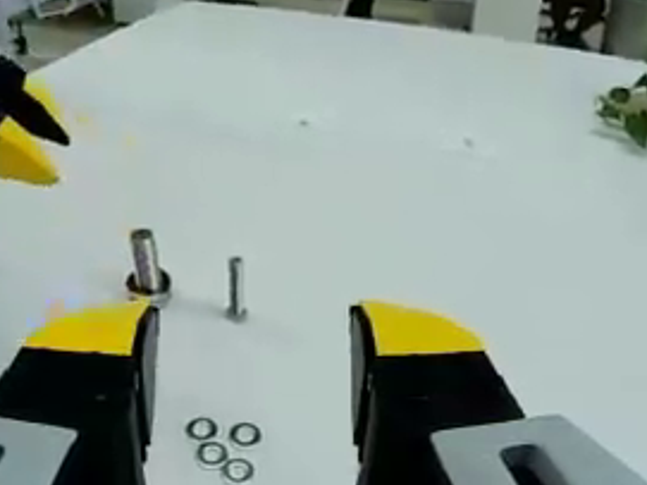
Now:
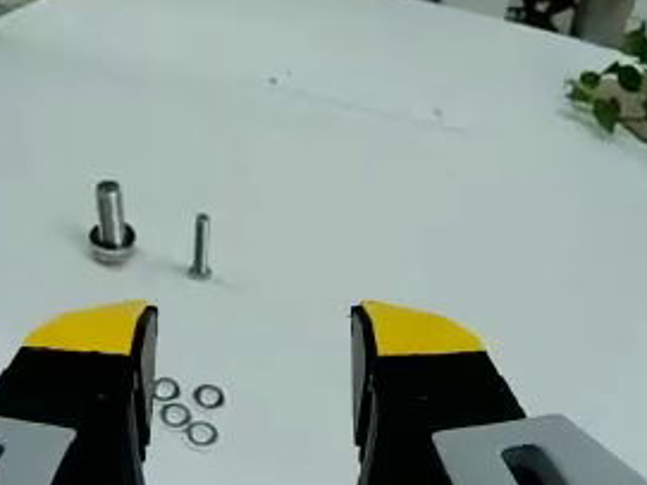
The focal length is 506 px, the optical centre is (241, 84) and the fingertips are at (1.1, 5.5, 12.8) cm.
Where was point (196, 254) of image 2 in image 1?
[232, 296]
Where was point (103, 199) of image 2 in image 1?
[138, 246]
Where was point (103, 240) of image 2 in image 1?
[140, 286]
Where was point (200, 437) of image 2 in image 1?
[236, 473]
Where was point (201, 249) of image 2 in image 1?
[236, 291]
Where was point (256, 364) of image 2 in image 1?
[291, 401]
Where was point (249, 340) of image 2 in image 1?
[283, 378]
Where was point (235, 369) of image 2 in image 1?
[270, 406]
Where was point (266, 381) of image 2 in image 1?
[300, 417]
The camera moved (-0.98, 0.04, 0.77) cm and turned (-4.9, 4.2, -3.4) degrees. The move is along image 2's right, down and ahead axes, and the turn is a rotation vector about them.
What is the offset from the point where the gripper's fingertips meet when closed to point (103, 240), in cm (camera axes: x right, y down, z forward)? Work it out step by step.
Same point in image 1: (140, 286)
Lens distortion: too large to triangulate
Depth ≈ 36.1 cm
Right of the camera ≈ -10.5 cm
Down from the camera ≈ 11.8 cm
From the fingertips = (right, down, depth) - fingertips = (-10.5, 11.8, 36.1) - (1.1, 5.5, 12.8) = (-11.6, 6.3, 23.3) cm
Between the fingers? no
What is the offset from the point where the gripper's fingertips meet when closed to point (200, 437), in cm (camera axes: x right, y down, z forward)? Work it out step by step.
Same point in image 1: (236, 473)
Lens distortion: too large to triangulate
Depth ≈ 24.2 cm
Right of the camera ≈ -2.4 cm
Down from the camera ≈ 20.6 cm
From the fingertips = (right, down, depth) - fingertips = (-2.4, 20.6, 24.2) - (1.1, 5.5, 12.8) = (-3.5, 15.1, 11.4) cm
Between the fingers? no
